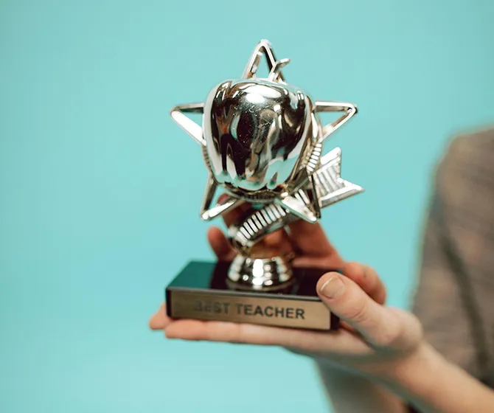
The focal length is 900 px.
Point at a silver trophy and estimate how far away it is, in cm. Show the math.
Position in the image: (273, 190)
Endpoints: (246, 321), (268, 42)
Apparent size = sqrt((268 - 246)^2 + (321 - 42)^2) = 280 px
Actual size: about 13.4 cm
Distance = focal length * actual size / apparent size = 900 * 13.4 / 280 = 43.1 cm
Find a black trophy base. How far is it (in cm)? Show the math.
Position in the image: (250, 304)
Endpoints: (166, 290), (337, 317)
Apparent size = sqrt((337 - 166)^2 + (317 - 290)^2) = 173 px
Actual size: about 8.3 cm
Distance = focal length * actual size / apparent size = 900 * 8.3 / 173 = 43.2 cm
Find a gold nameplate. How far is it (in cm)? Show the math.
Position in the image: (250, 309)
Endpoints: (170, 303), (329, 316)
Apparent size = sqrt((329 - 170)^2 + (316 - 303)^2) = 160 px
Actual size: about 7.7 cm
Distance = focal length * actual size / apparent size = 900 * 7.7 / 160 = 43.3 cm
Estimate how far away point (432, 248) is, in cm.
50.5
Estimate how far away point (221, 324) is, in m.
0.431
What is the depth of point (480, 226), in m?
0.491
